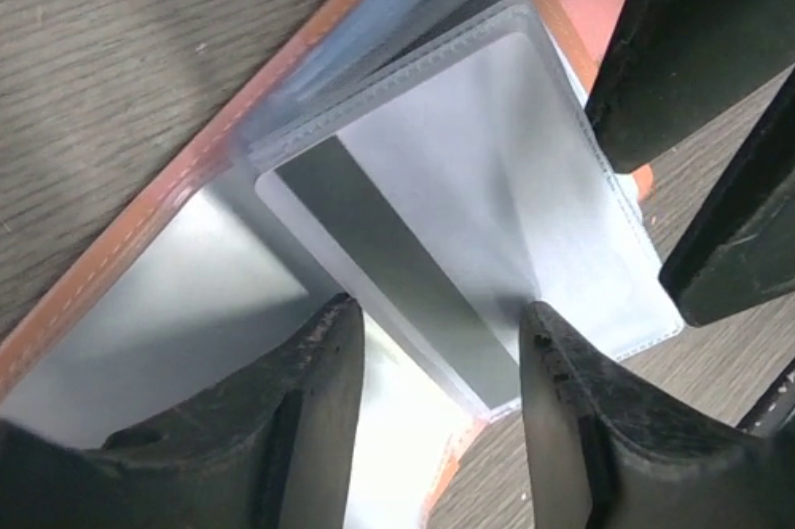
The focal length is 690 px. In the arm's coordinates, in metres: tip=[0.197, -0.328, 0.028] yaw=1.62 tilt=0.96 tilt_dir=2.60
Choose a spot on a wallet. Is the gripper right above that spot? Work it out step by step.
Wallet: at (395, 179)
Where the gripper would land: (437, 313)
Offset right in the picture ≈ -0.016 m
Offset up in the picture ≈ 0.030 m
Picture right, in the arm's axes = (cos(yaw), sin(yaw)) = (cos(1.62), sin(1.62)) = (-0.049, 0.999)
Picture up, in the arm's axes = (-sin(yaw), cos(yaw)) = (-0.999, -0.049)
Move = offset right · picture right + offset up · picture up = -0.016 · (-0.049, 0.999) + 0.030 · (-0.999, -0.049) = (-0.029, -0.017) m
New position = tip + move = (0.197, -0.328) + (-0.029, -0.017) = (0.168, -0.345) m
Length of the move = √((-0.029)² + (-0.017)²) = 0.034 m
Lined up (within 0.02 m)? 0.034 ≥ 0.02, so no
